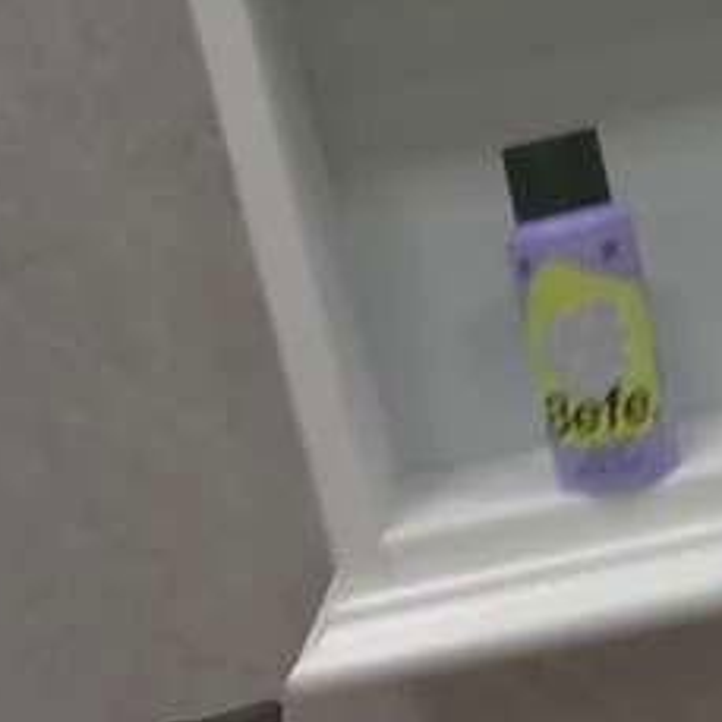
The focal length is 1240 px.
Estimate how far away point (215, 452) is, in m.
0.524
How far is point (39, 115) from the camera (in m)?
0.498
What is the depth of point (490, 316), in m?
0.506
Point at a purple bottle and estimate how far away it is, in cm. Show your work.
Location: (591, 342)
Opposite edges: (551, 140), (621, 492)
Size in pixels = √((621 - 551)² + (492 - 140)²) = 359 px
True size ≈ 12.0 cm
Distance = focal length × true size / size in pixels = 1240 × 12.0 / 359 = 41.4 cm
